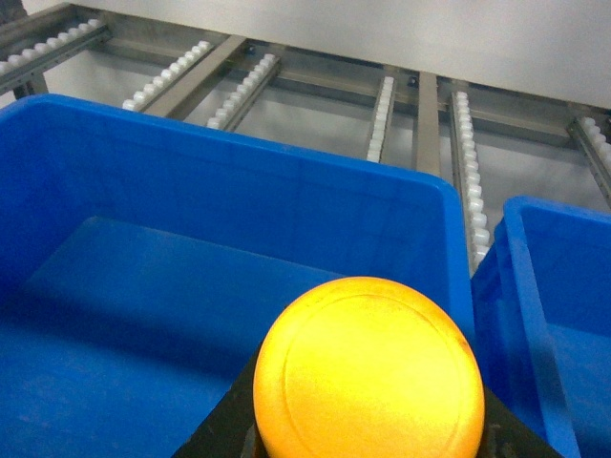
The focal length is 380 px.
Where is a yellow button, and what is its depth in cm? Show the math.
Location: (368, 373)
Endpoints: (255, 367), (477, 367)
Size in pixels = 477 − 255 = 222 px
Actual size ≈ 4.0 cm
Depth = focal length × actual size / size in pixels = 380 × 4.0 / 222 = 6.8 cm
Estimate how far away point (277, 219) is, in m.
0.408
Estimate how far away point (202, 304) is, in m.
0.413
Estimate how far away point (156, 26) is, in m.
0.940
